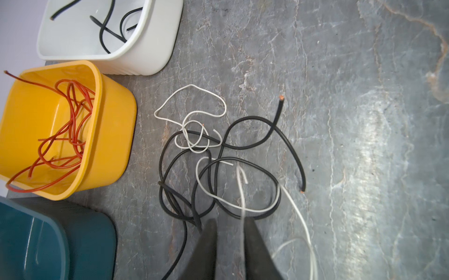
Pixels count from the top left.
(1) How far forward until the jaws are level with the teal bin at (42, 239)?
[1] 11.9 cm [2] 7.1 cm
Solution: 1
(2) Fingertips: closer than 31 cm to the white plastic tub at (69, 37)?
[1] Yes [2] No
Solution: 2
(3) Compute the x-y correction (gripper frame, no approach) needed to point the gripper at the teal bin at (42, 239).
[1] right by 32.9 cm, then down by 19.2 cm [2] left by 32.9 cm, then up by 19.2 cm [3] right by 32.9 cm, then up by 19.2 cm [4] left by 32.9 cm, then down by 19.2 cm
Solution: 4
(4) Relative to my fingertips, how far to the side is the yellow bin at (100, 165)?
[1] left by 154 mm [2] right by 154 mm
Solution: 1
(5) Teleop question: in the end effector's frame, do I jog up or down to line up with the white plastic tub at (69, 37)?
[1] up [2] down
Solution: 1
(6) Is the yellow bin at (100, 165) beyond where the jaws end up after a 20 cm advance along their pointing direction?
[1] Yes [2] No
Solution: 2
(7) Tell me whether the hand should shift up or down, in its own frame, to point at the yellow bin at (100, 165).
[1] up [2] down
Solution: 2
